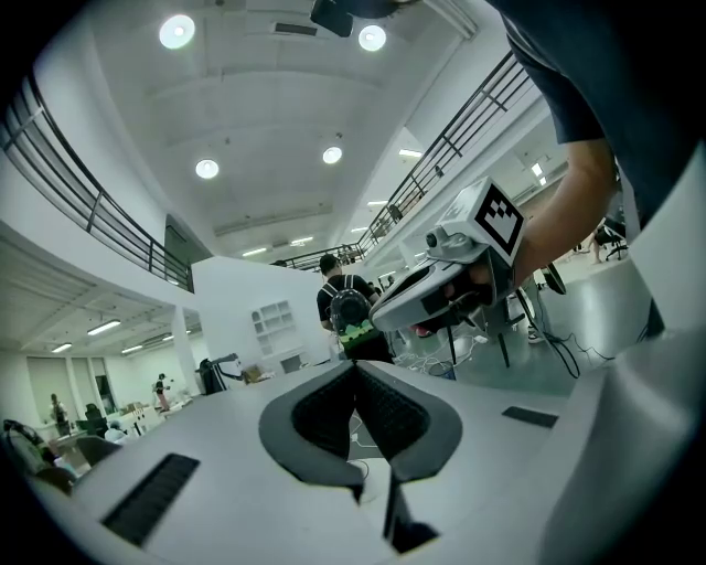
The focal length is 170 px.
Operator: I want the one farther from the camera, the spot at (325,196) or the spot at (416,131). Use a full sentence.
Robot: Looking at the spot at (325,196) and the spot at (416,131), the one further back is the spot at (325,196).
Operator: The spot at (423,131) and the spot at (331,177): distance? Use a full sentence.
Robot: Between the spot at (423,131) and the spot at (331,177), the distance is 3.82 m.
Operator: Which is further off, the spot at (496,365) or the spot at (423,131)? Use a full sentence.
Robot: Of the spot at (496,365) and the spot at (423,131), the one sitting further away is the spot at (423,131).
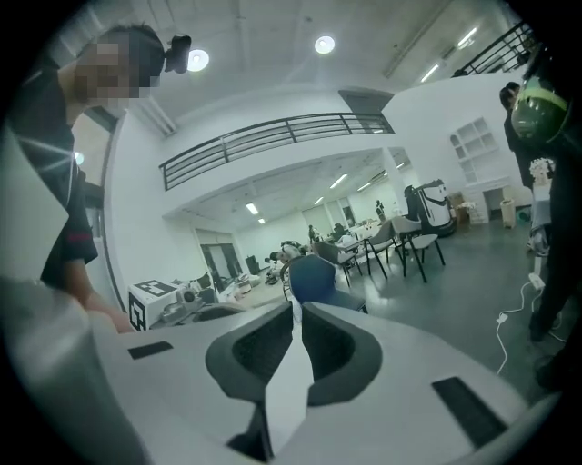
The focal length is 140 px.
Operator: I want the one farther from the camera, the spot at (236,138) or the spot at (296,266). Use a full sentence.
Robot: Looking at the spot at (236,138) and the spot at (296,266), the one further back is the spot at (236,138).
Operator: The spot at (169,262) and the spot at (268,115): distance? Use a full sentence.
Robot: Between the spot at (169,262) and the spot at (268,115), the distance is 4.37 m.
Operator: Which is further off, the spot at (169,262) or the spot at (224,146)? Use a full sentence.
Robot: Of the spot at (169,262) and the spot at (224,146), the one sitting further away is the spot at (224,146).
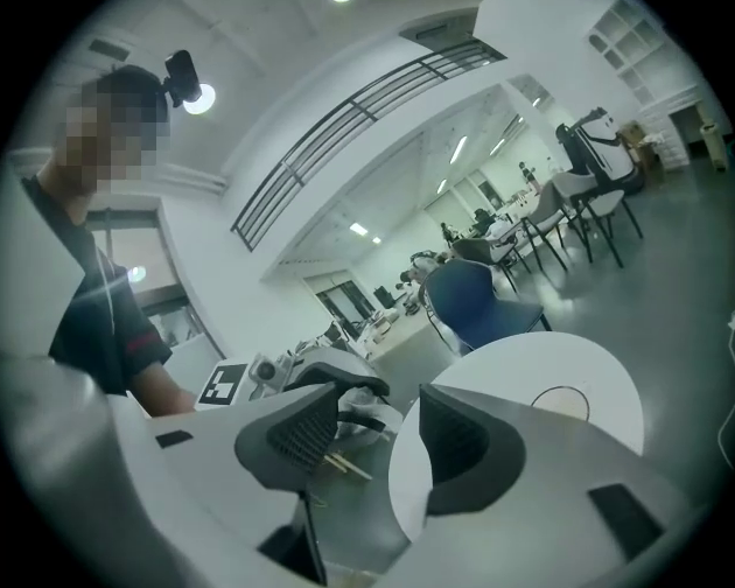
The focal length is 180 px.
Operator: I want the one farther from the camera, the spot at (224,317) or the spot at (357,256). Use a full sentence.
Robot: Looking at the spot at (224,317) and the spot at (357,256), the one further back is the spot at (357,256).
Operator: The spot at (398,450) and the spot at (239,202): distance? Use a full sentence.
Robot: Between the spot at (398,450) and the spot at (239,202), the distance is 4.79 m.
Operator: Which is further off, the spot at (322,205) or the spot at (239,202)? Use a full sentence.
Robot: Of the spot at (322,205) and the spot at (239,202), the one sitting further away is the spot at (239,202).
